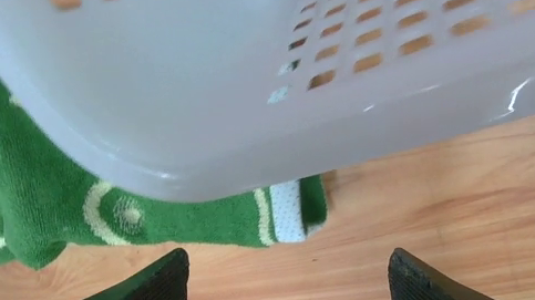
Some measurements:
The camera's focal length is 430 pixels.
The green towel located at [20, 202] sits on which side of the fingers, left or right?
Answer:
Left
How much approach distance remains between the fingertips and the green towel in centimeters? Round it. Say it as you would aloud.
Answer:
Six centimetres
